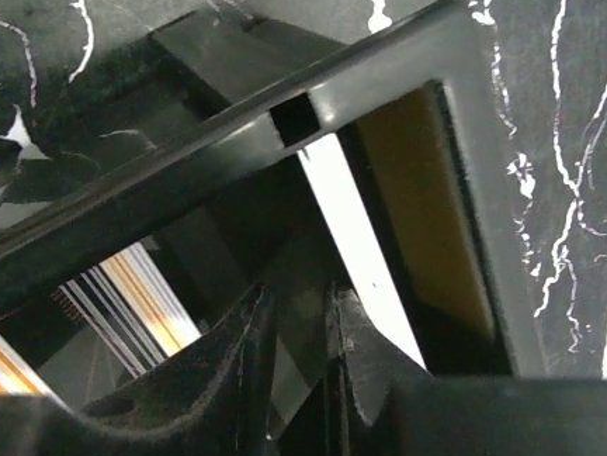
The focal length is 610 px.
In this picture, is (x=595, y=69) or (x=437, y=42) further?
(x=595, y=69)

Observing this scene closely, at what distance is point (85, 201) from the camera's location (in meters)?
0.085

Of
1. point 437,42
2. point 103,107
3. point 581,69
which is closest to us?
point 437,42

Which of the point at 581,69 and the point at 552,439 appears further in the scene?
the point at 581,69

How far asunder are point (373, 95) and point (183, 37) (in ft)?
0.220

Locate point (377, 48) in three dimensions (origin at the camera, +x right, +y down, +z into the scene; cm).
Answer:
(1.1, -2.8, 9.3)

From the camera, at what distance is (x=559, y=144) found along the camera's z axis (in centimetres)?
22.5

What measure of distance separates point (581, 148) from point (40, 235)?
0.679ft

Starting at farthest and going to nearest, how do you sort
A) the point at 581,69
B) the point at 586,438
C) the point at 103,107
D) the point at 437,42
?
1. the point at 581,69
2. the point at 103,107
3. the point at 437,42
4. the point at 586,438

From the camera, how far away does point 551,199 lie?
235mm

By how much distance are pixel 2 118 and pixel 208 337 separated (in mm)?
82

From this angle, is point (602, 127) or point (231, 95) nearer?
point (231, 95)

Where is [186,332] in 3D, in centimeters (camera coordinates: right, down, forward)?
(-3.0, 2.7, 15.7)

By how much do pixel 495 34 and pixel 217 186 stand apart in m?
0.138

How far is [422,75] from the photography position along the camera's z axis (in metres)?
0.098

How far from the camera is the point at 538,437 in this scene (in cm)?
3.2

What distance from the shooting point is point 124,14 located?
149mm

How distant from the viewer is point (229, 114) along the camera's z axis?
0.294 ft

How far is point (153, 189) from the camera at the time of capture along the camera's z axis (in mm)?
88

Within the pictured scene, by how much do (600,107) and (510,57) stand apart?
0.172 feet

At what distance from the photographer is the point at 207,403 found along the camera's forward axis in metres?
0.075

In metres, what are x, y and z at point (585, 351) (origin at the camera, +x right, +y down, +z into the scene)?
(0.136, 0.059, 0.289)

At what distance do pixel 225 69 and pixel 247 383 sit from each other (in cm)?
6.2
